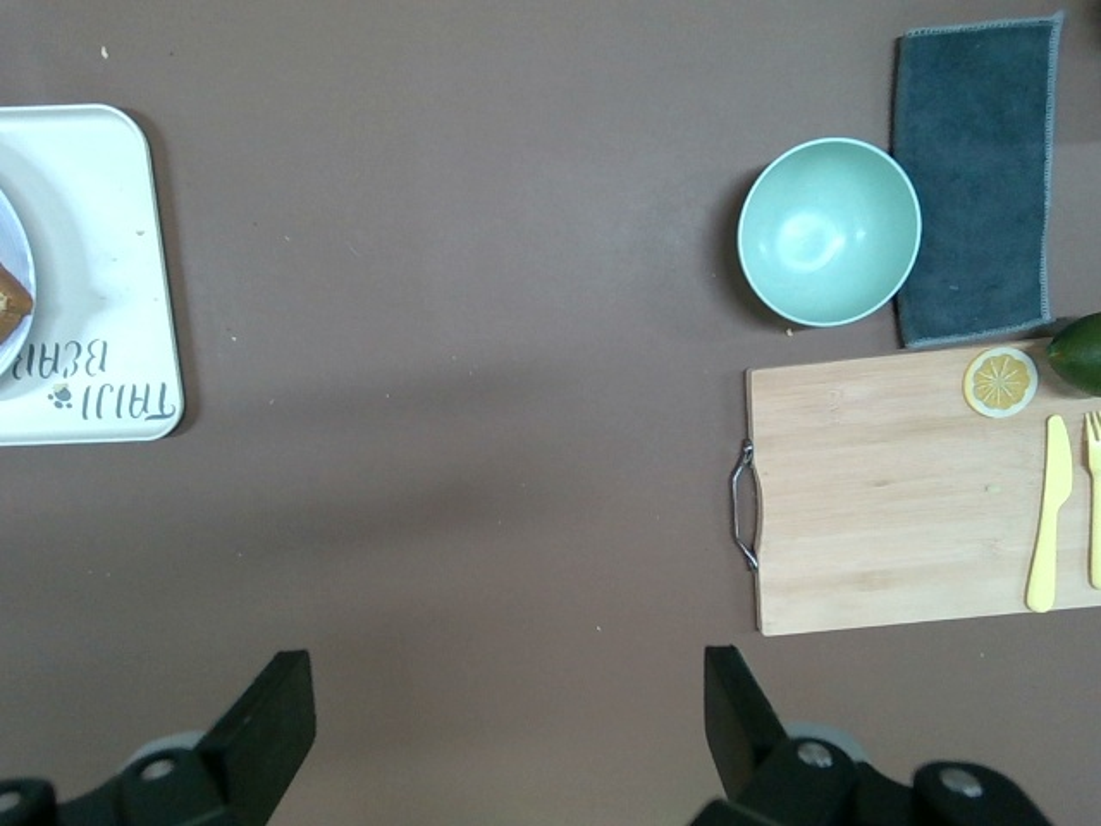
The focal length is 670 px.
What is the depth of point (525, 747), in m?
0.61
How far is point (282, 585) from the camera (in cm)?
58.7
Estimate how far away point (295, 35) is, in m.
0.51
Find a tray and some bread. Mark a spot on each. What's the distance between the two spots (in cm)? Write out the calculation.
Tray: pixel (93, 377), depth ≈ 55.3 cm
Bread: pixel (18, 302), depth ≈ 52.6 cm
Offset in the image plane ≈ 7.2 cm
Depth offset = 55.3 − 52.6 = 2.7 cm
Total distance = √(offset in the image plane² + depth offset²) = √(7.2² + 2.7²) = 7.7 cm
